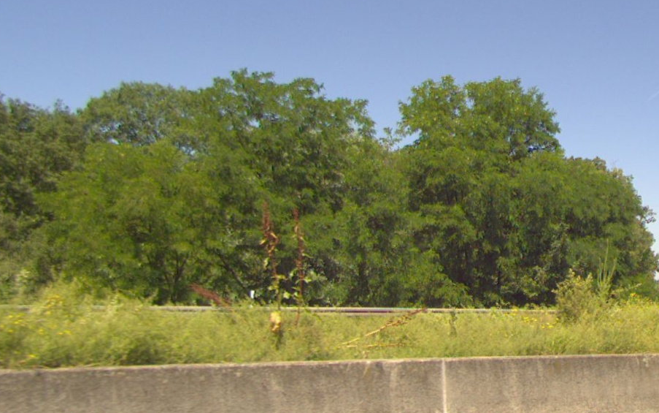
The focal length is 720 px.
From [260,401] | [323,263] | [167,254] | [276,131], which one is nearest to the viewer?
[260,401]

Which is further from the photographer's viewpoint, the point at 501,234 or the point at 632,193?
the point at 632,193

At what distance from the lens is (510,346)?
7507 millimetres

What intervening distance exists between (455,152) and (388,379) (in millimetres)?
31641

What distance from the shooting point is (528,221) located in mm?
38307

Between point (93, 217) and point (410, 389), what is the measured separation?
2729cm

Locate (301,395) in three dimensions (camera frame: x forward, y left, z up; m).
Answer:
(6.53, 0.25, -1.63)

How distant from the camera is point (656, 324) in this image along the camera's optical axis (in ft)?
29.8

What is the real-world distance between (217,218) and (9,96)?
1459 inches

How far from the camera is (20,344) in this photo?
620 cm

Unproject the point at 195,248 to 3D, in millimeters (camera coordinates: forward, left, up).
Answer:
(31542, 5398, -1741)

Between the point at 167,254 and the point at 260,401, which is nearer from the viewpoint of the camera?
the point at 260,401

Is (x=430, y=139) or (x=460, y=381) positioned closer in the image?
(x=460, y=381)

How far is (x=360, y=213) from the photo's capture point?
33406mm

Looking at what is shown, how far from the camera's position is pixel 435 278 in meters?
39.1

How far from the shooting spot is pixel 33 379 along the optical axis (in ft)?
19.4

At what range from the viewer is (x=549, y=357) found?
737 cm

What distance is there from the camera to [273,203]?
106 ft

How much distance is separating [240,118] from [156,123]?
43.8 m

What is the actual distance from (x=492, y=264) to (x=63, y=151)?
40.4 meters

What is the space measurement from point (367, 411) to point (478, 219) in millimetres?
33673

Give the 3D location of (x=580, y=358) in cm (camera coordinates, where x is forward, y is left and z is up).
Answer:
(748, -274, -159)

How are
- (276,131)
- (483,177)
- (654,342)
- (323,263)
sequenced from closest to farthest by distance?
1. (654,342)
2. (276,131)
3. (483,177)
4. (323,263)
